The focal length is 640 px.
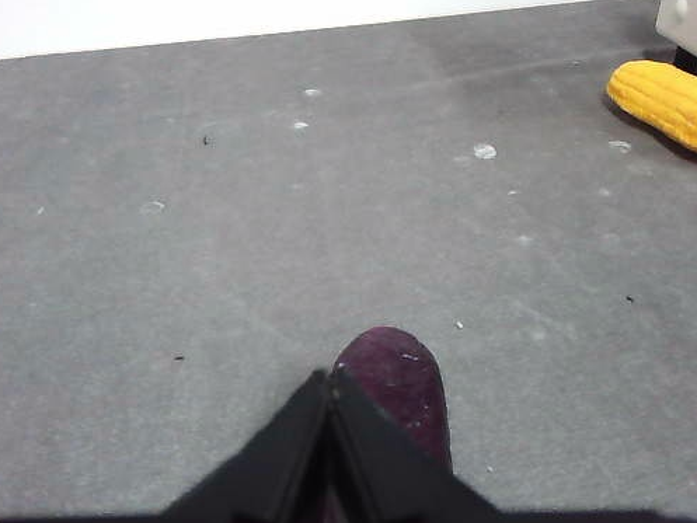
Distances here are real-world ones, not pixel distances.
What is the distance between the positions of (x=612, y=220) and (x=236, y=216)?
0.732 feet

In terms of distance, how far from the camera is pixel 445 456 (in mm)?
217

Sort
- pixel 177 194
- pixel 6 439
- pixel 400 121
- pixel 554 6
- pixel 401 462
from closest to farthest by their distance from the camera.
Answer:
pixel 401 462 → pixel 6 439 → pixel 177 194 → pixel 400 121 → pixel 554 6

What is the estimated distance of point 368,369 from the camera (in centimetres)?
22.9

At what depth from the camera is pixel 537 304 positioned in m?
0.317

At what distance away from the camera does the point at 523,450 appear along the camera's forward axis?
24.8 cm

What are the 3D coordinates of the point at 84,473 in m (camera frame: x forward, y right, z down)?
(0.246, -0.103, 0.083)

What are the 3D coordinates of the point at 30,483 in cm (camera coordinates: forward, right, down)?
(24.3, -12.3, 8.6)

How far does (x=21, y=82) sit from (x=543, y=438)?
0.600 meters

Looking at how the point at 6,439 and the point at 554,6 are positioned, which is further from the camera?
the point at 554,6

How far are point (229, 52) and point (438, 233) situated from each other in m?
0.398

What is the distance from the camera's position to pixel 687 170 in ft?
1.358

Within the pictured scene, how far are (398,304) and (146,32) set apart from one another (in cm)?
53.3

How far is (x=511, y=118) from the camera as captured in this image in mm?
494

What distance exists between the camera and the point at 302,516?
3.59 inches

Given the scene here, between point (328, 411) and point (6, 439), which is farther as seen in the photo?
point (6, 439)

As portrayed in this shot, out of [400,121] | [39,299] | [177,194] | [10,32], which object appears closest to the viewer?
[39,299]

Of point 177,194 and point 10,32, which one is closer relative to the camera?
point 177,194

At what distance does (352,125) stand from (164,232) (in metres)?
0.185

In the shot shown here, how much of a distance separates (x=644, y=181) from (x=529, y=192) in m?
0.071

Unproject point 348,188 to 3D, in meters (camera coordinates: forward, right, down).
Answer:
(0.419, 0.000, -0.048)

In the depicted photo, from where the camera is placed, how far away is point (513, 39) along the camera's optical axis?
0.646m

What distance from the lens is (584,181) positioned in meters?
0.410
